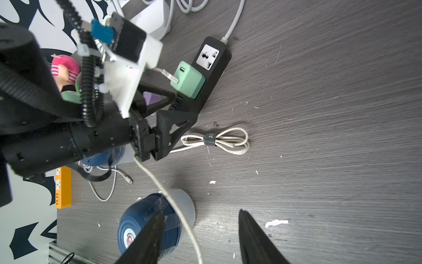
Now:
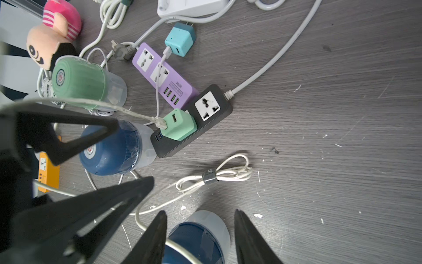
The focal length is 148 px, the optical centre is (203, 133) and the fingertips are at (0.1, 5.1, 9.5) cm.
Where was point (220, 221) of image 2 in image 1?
[186, 195]
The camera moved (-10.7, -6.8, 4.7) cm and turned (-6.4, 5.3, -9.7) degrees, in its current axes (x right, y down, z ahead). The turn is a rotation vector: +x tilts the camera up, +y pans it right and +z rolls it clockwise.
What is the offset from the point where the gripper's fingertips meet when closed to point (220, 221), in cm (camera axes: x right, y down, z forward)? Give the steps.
In image 1: (186, 195)
Lens distortion: small
Corrected for the turn = (186, 195) rotated by (6.4, -5.3, 9.7) degrees = (164, 173)
Parallax in x = 164 − 220 = -56 px
Pixels from centre = 164 − 203 = -39 px
Depth = (focal length × move right − pixels from centre × move ahead) / parallax = (148 × (-10.7) − (-39) × 4.7) / (-56) = (-1583.6 − (-183.3)) / (-56) = -1400.3 / (-56) = 25.0 cm
Right of the camera ≈ 3.0 cm
Down from the camera ≈ 13.9 cm
From the fingertips = (right, down, depth) − fingertips = (3.0, 13.9, 25.0) − (0.1, 5.1, 9.5) = (2.9, 8.8, 15.5) cm
Between the fingers? no
